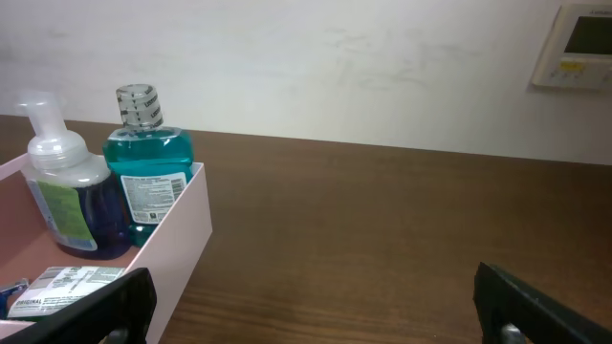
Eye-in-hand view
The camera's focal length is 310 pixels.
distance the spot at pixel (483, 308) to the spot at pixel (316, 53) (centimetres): 52.9
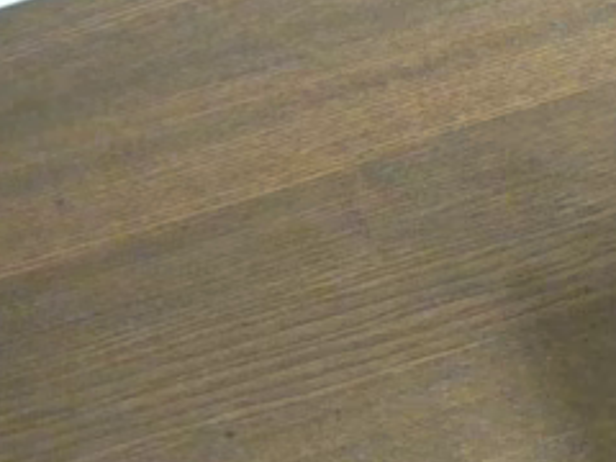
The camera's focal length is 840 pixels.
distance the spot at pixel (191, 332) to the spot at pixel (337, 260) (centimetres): 7.8
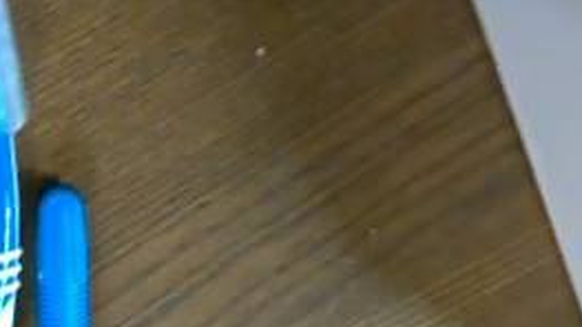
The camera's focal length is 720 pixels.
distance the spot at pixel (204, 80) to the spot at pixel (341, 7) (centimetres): 3.4
